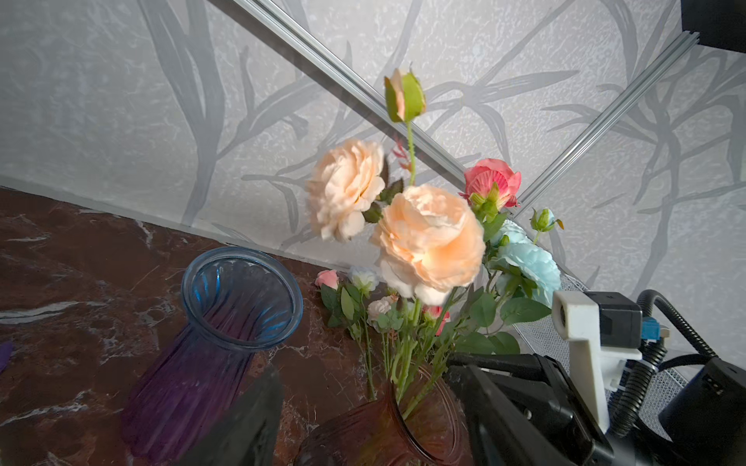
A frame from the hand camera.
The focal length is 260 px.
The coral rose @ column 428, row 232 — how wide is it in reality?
Roughly 6.8 centimeters

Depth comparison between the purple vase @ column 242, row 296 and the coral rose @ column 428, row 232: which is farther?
The purple vase

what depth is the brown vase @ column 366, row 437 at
Roughly 28.2 centimeters

